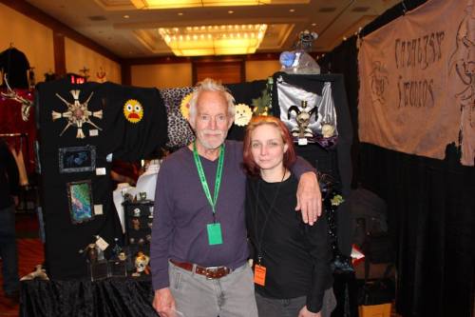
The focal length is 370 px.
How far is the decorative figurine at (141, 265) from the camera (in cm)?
234.8
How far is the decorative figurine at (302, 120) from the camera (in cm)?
220.1
